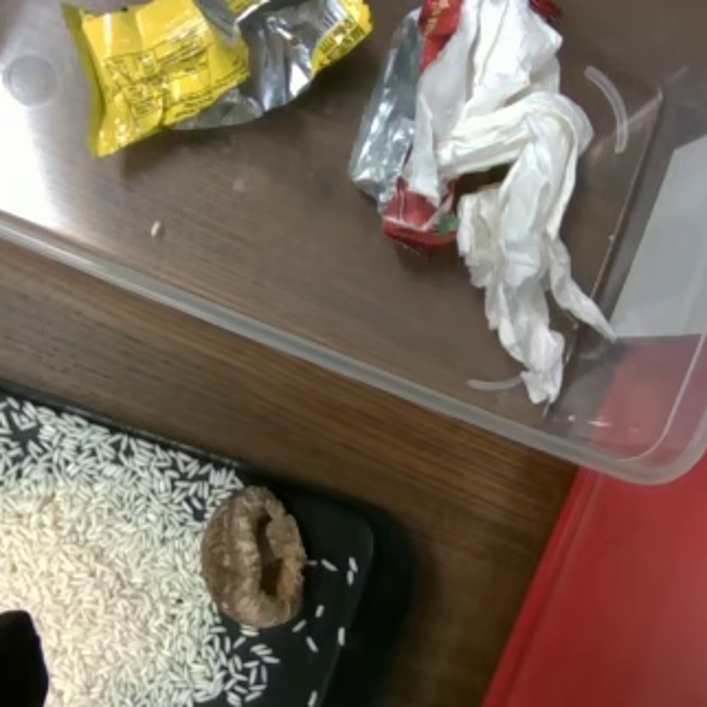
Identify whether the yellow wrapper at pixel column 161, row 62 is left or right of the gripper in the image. Easy: left.
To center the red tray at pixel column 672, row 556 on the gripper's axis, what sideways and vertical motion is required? The gripper should go 121mm right and 125mm down.
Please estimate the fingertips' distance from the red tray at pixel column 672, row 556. 247mm, roughly.
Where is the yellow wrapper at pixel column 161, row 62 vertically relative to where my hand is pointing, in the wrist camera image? Jog 69mm up.
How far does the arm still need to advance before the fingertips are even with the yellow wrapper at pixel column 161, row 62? Something like 207mm.
